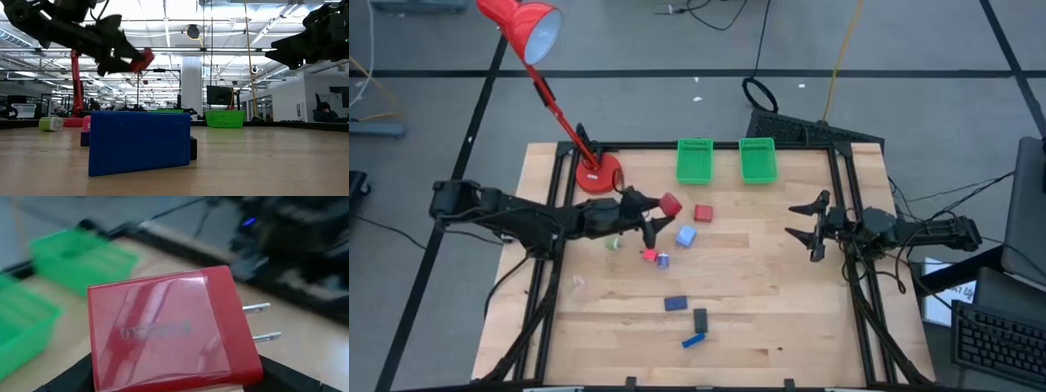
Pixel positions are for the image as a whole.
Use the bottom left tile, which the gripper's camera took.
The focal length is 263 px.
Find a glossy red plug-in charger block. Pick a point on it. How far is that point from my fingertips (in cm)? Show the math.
Where the fingertips would meet: at (171, 360), depth ≈ 11.0 cm
Glossy red plug-in charger block: at (168, 335), depth ≈ 8.4 cm
Forward = object depth - fingertip depth = 8.4 - 11.0 = -2.6 cm
Right of the fingertips ≈ -0.3 cm
Down from the fingertips ≈ -1.2 cm
Total distance = √(forward² + right² + down²) = √((-2.6)² + (-0.3)² + (-1.2)²) = 2.9 cm
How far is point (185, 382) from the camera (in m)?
0.078
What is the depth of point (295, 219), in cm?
37.1
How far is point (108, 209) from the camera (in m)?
3.561
